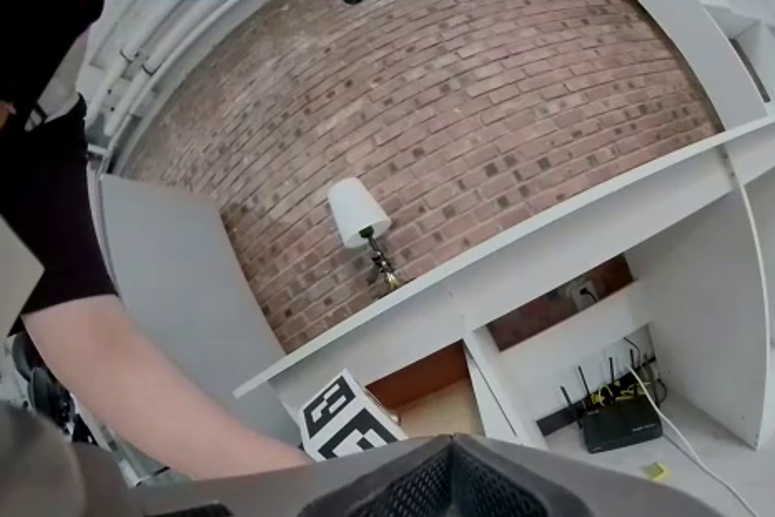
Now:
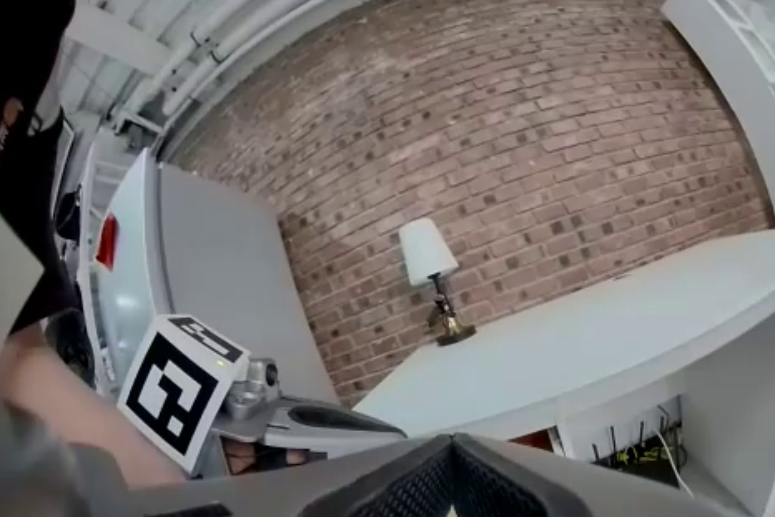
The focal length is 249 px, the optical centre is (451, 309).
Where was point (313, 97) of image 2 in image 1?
[242, 88]
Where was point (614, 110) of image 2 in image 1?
[540, 49]
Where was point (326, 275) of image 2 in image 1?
[271, 256]
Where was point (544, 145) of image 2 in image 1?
[468, 91]
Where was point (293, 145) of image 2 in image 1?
[227, 138]
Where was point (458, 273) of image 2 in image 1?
[395, 230]
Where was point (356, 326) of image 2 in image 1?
[307, 302]
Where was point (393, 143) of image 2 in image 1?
[319, 116]
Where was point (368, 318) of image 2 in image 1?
[316, 291]
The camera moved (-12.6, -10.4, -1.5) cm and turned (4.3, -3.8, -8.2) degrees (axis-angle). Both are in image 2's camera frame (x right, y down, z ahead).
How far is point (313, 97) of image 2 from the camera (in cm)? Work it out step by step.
Match in image 1: (242, 88)
Lens distortion: too large to triangulate
Estimated depth ≈ 88.7 cm
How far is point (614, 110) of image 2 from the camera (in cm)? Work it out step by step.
Match in image 1: (540, 49)
Lens distortion: too large to triangulate
Estimated depth ≈ 74.9 cm
